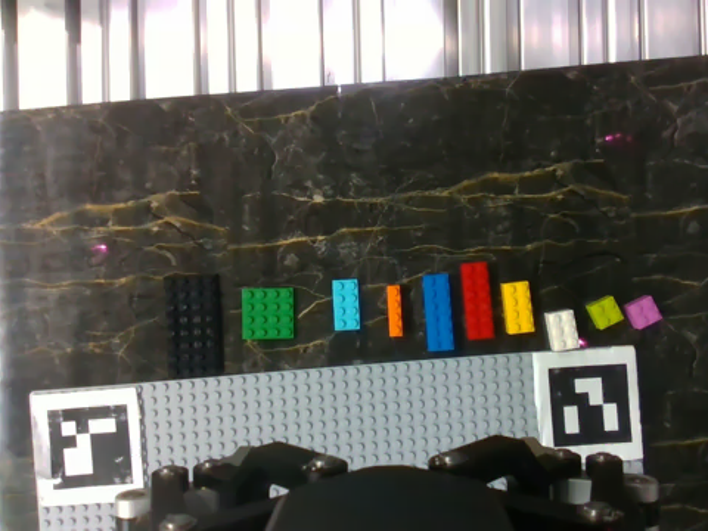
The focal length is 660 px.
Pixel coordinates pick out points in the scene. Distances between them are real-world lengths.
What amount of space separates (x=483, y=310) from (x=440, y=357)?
0.04 m

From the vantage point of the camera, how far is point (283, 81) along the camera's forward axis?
428mm

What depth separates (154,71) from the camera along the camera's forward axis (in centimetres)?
43.2

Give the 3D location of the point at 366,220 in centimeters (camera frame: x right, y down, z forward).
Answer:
(0.8, -2.9, 42.4)

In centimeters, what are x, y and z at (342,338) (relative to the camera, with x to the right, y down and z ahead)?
(-0.7, 4.6, 42.5)

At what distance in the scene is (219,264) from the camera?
429 millimetres

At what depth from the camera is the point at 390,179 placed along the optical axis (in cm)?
42.3

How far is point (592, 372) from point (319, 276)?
7.22 inches

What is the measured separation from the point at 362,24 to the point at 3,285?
279 mm

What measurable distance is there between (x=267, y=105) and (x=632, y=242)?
248 millimetres

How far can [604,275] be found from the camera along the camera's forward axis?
41.6 centimetres

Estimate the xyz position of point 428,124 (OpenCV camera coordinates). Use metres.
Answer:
(0.048, -0.090, 0.422)

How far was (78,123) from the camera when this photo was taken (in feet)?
1.42

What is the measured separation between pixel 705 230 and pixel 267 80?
0.30 m

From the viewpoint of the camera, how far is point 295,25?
1.404 ft

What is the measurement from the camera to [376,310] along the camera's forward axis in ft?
1.39

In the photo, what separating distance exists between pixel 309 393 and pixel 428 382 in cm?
7.6

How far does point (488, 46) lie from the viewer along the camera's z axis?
0.42 metres
